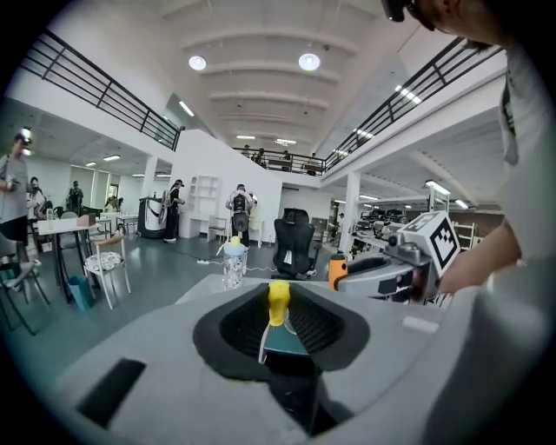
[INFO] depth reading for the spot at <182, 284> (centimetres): 144
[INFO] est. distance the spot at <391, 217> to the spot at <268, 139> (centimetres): 856
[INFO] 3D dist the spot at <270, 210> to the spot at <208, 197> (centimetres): 197
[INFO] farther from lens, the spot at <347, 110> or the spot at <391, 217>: spot at <347, 110>
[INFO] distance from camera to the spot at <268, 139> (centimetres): 806
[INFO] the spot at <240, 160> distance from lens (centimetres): 390
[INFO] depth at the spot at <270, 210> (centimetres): 413
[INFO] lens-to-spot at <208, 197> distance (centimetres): 374
